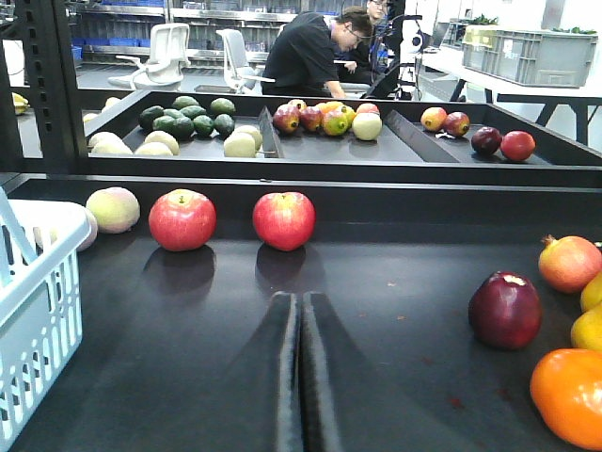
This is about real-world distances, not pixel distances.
the spot at (282, 197) ↔ the spot at (465, 335) distance = 333 mm
depth at the spot at (453, 394) = 474 mm
measured depth of the spot at (468, 209) = 849 mm
less depth (the spot at (465, 335) vs the spot at (282, 197)) = the spot at (465, 335)
the spot at (495, 279) depth estimate = 530 mm
